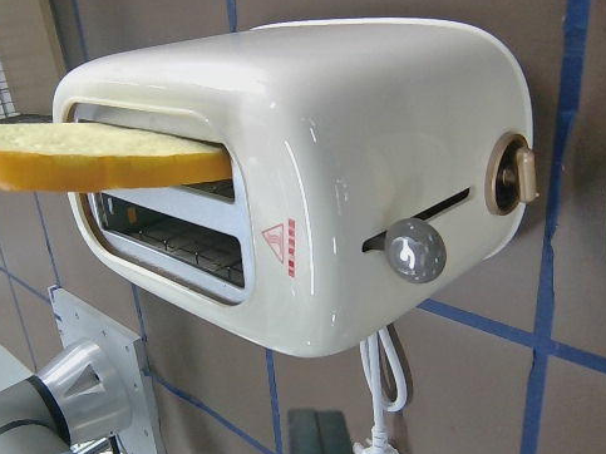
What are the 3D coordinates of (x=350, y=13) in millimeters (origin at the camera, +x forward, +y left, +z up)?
(363, -29, 133)

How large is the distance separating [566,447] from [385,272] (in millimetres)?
219

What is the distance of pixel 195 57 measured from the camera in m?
0.25

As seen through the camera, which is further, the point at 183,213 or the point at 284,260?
the point at 183,213

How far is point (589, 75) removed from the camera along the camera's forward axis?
28.3 centimetres

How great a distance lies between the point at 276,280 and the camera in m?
0.23

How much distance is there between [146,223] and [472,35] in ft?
0.69

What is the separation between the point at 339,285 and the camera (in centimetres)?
21.4

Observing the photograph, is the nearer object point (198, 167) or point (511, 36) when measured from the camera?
point (198, 167)

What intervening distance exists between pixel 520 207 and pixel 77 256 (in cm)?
66.4

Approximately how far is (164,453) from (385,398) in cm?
48.3

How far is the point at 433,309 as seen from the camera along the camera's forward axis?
39.5cm

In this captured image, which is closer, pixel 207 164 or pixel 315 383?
pixel 207 164

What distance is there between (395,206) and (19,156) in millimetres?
139

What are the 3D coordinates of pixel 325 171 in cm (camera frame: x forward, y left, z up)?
(20.1, -0.8, 1.9)

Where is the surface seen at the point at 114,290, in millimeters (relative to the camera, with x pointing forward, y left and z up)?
(752, 248, -83)

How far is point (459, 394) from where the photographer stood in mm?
404

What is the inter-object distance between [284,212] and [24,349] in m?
1.15

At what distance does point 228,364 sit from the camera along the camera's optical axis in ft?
2.01

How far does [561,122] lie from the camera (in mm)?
298

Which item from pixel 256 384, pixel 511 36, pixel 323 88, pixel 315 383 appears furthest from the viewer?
pixel 256 384

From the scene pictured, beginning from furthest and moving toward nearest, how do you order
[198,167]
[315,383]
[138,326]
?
[138,326]
[315,383]
[198,167]

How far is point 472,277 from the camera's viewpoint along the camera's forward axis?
0.36m
